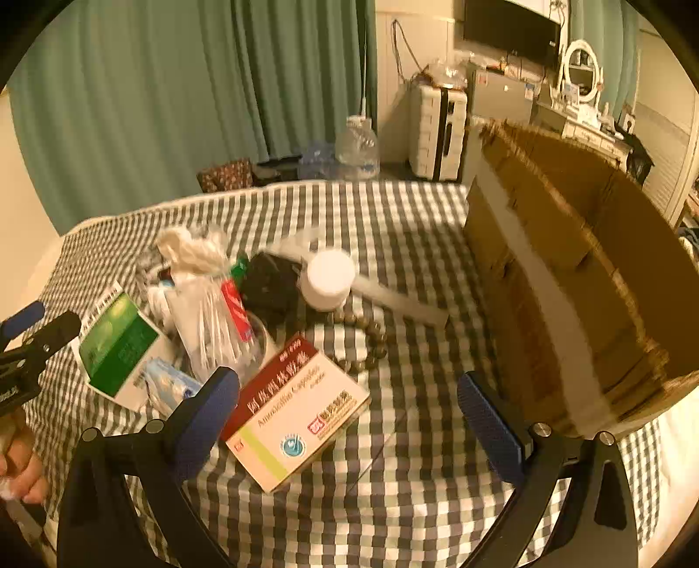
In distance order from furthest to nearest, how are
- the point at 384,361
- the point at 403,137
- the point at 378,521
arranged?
the point at 403,137, the point at 384,361, the point at 378,521

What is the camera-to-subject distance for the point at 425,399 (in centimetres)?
20.8

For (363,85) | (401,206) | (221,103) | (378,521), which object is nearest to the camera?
(378,521)

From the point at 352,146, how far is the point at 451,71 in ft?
2.428

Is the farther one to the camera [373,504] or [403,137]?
[403,137]

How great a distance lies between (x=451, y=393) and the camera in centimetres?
20.8

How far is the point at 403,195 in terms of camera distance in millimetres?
377

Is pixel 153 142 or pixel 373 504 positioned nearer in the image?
pixel 373 504

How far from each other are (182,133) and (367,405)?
1.470 m

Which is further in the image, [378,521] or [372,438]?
[372,438]

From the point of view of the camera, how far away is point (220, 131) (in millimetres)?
1313

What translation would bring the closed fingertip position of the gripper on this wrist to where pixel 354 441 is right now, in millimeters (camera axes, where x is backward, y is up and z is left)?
(-60, -80, -3)

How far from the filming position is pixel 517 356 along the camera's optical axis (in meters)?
0.183

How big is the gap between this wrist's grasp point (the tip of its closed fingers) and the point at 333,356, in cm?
11.3

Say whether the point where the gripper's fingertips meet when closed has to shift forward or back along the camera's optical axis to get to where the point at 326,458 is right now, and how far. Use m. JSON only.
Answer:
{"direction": "forward", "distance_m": 0.050}

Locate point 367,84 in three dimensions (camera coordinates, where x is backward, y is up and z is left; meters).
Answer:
(-1.383, 1.375, -0.116)

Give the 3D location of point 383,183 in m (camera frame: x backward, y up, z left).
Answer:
(-0.393, 0.170, -0.053)

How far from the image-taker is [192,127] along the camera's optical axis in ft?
3.442

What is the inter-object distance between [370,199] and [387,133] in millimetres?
1592

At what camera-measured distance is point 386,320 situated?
260 mm

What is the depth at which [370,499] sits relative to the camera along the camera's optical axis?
0.156 meters

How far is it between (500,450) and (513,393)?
0.150 metres

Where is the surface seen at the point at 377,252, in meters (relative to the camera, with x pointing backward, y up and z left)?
(-0.318, 0.048, -0.033)

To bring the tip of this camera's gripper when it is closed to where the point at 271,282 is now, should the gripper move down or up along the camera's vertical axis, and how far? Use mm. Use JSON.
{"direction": "up", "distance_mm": 47}

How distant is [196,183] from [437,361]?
1.506 m

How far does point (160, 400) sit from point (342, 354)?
18.8 cm

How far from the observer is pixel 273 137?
67.56 inches
